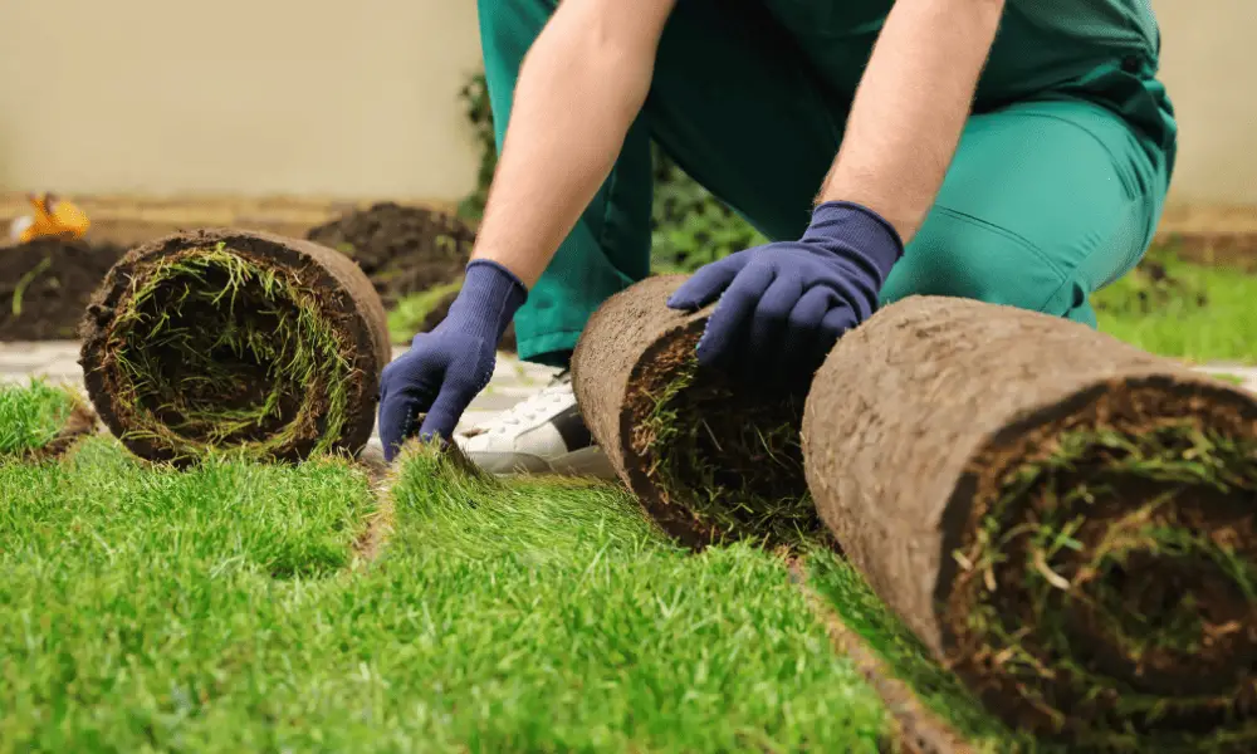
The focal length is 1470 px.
**What is the distance between the sod roll at (235, 347) and the blue glove at (793, 294), measured point to point?
1. 0.34 m 2. 0.55 m**
2

**What is the distance between the spot at (588, 84) and the white sneaker at (538, 437), measured point to point?
1. 0.33 m 2. 0.49 m 3. 0.23 m**
1

**What is the distance between the spot at (1009, 98) and the spot at (1108, 582), measured point to point?
1. 1.41 m 2. 0.66 m 3. 0.30 m**
2

**How far off is the spot at (691, 114) from whoever took this picture?
1. 2.81 m 2. 5.71 m 3. 1.38 m 4. 0.68 m**
3

**How far does the sod roll at (235, 347) lie from the point of view of this shot?
1. 11.63 m 2. 5.61 m 3. 2.71 m 4. 1.31 m**
4

**Depth reading at the white sneaker?
1. 1.36 m 2. 2.94 m**
1

